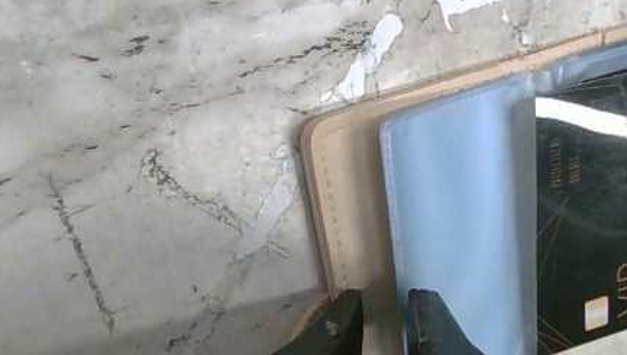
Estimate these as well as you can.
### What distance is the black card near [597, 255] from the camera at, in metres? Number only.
0.181

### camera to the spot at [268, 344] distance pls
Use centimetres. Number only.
14.5

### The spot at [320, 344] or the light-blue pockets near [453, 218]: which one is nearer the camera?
spot at [320, 344]

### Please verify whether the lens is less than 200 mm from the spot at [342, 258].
Yep.

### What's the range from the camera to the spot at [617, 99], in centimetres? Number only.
17.5

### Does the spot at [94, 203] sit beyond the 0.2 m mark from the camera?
Nope.

